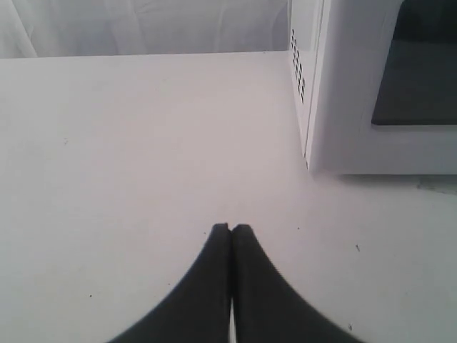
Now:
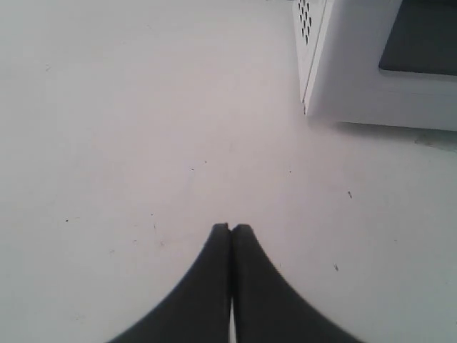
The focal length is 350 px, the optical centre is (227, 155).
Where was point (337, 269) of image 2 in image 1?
[350, 328]
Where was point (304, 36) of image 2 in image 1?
[300, 93]
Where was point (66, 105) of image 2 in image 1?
[83, 177]
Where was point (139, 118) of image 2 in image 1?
[151, 184]
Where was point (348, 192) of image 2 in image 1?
[356, 246]
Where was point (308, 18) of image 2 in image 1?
[302, 79]
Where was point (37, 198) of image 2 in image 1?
[59, 275]
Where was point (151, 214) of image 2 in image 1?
[167, 284]
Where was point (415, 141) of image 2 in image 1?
[419, 187]
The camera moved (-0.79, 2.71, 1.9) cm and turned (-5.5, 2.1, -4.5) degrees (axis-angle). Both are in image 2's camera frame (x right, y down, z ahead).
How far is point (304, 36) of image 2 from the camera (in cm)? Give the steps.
Match in image 1: (300, 93)
Lens distortion: small
With the camera's turn undone = (300, 93) rotated by (5.5, -2.1, 4.5) degrees = (294, 64)
Parallax in y = 64 − 36 = 28 px
Pixels from centre = 64 − 155 = -91 px
Depth = (focal length × move down − pixels from centre × move ahead) ÷ parallax = (350 × 2.71 − (-91) × 1.9) ÷ 28 = (948.5 − (-172.9)) ÷ 28 = 1121.4 ÷ 28 = 40.1 cm
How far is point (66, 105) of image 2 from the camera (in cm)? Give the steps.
Match in image 1: (83, 177)
Lens distortion: small
With the camera's turn undone = (83, 177) rotated by (5.5, -2.1, 4.5) degrees = (68, 131)
Parallax in y = 131 − 105 = 26 px
Pixels from centre = 131 − 155 = -24 px
Depth = (focal length × move down − pixels from centre × move ahead) ÷ parallax = (350 × 2.71 − (-24) × 1.9) ÷ 26 = (948.5 − (-45.6)) ÷ 26 = 994.1 ÷ 26 = 38.2 cm
